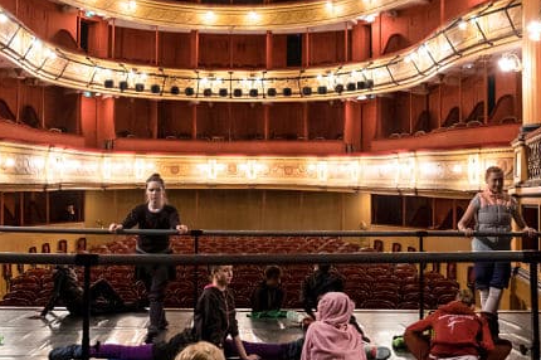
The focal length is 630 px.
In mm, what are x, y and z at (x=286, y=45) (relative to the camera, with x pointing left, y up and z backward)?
(-662, 5800, -27156)

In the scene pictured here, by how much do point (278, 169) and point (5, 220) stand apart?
32.3 ft

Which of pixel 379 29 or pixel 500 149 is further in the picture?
pixel 379 29

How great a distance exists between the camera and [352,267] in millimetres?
13091

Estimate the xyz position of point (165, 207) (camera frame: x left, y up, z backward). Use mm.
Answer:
(1024, -262, -6065)

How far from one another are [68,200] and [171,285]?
12.9m

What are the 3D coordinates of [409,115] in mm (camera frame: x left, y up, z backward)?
(-5257, 2464, -24031)

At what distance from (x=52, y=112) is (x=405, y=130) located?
44.2 feet

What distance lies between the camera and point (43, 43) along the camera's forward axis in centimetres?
1956

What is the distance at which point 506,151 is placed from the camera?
14.3 meters

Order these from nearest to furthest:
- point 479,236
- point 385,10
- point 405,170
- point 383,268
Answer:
point 479,236, point 383,268, point 405,170, point 385,10

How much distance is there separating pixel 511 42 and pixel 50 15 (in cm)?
1576

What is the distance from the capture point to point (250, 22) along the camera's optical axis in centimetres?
2541

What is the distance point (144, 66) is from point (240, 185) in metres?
6.00

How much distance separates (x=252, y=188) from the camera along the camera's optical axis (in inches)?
957

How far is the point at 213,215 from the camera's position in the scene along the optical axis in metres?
25.7

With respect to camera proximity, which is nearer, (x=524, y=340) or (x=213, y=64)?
(x=524, y=340)

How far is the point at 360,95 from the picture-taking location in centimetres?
2359

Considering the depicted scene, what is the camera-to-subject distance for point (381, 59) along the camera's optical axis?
22.7 m

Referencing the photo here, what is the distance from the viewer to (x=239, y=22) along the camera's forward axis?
25.4 meters

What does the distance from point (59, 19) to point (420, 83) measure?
1325 centimetres

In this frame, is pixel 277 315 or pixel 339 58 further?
pixel 339 58

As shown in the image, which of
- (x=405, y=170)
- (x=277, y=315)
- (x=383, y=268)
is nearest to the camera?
(x=277, y=315)
